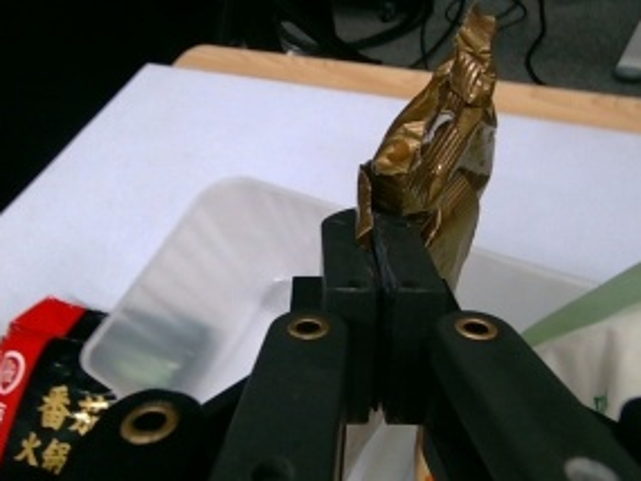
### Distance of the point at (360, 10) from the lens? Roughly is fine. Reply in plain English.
Relative to the camera, the point at (360, 10) sits at a depth of 66 in.

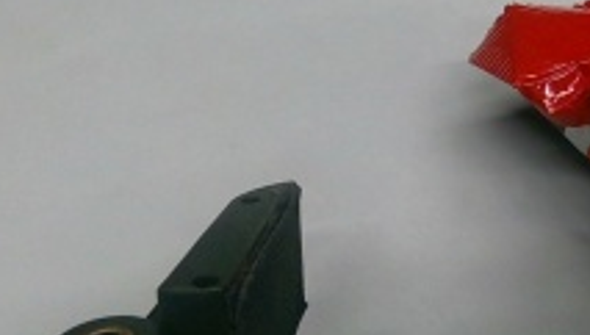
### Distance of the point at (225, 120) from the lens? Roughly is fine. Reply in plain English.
Relative to the camera, the point at (225, 120) sits at a depth of 6 in.

